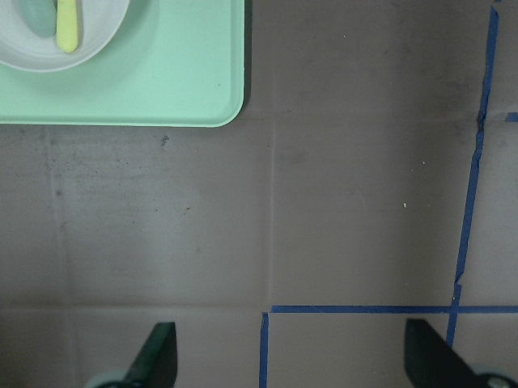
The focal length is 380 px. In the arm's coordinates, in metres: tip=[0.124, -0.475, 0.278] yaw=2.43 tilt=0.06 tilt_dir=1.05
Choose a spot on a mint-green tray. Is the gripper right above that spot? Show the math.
Mint-green tray: at (170, 69)
Spot straight below the gripper: (270, 206)
Error right in the image ≈ -0.103 m
Error up in the image ≈ 0.154 m
Image right, in the arm's axes = (cos(yaw), sin(yaw)) = (cos(2.43), sin(2.43)) = (-0.757, 0.653)
Image up, in the arm's axes = (-sin(yaw), cos(yaw)) = (-0.653, -0.757)
Move = error right · image right + error up · image up = -0.103 · (-0.757, 0.653) + 0.154 · (-0.653, -0.757) = (-0.023, -0.184) m
Target = tip + move = (0.124, -0.475) + (-0.023, -0.184) = (0.101, -0.659) m
Distance to move = √((-0.023)² + (-0.184)²) = 0.185 m
Lined up (within 0.02 m)? 0.185 ≥ 0.02, so no
